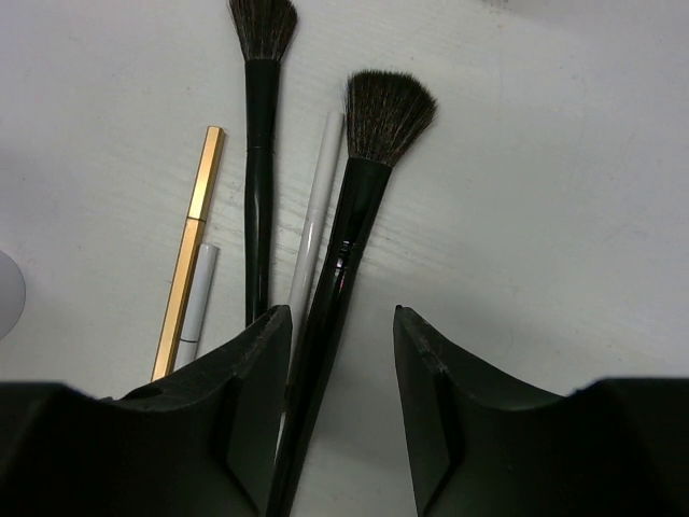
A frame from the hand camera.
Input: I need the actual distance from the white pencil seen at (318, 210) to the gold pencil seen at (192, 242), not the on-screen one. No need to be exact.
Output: 5 centimetres
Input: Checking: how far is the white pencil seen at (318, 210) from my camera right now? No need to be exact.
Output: 18 centimetres
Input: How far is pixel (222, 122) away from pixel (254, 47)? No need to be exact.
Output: 3 centimetres
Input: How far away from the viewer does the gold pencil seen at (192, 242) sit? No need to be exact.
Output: 17 centimetres
